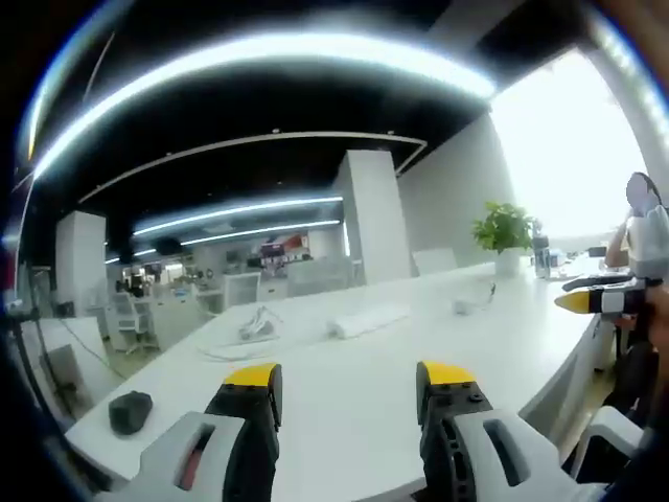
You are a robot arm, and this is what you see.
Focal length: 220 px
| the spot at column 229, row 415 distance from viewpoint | 0.06 metres |
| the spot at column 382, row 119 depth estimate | 2.44 metres |
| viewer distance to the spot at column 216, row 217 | 4.12 metres |
